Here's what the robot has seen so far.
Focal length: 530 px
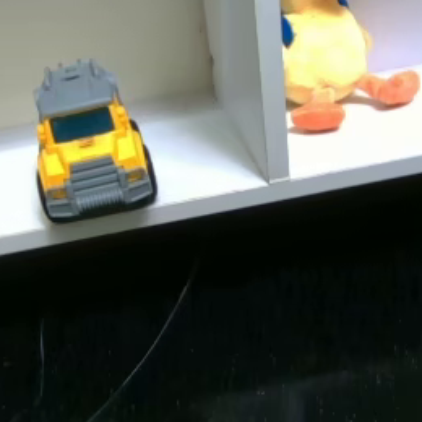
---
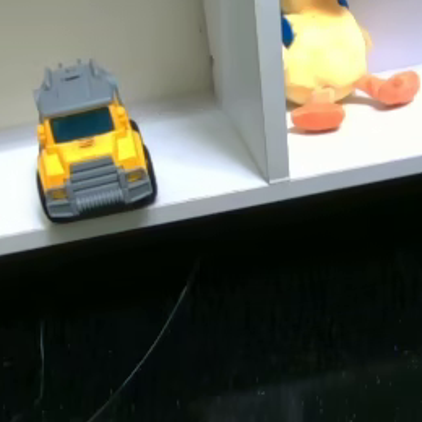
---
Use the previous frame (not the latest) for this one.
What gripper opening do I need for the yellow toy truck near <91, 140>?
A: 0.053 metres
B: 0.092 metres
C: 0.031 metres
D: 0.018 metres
A

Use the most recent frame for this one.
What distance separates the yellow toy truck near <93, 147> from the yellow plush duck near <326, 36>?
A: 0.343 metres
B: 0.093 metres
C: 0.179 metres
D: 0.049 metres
C

